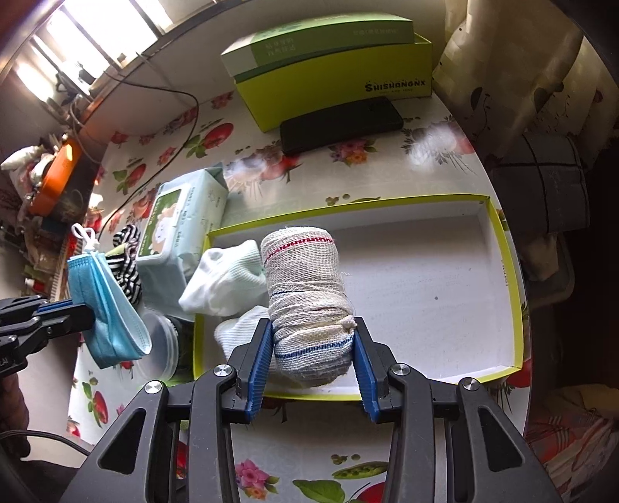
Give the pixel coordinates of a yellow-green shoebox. (333, 62)
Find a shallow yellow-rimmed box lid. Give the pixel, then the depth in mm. (503, 248), 151 millimeters
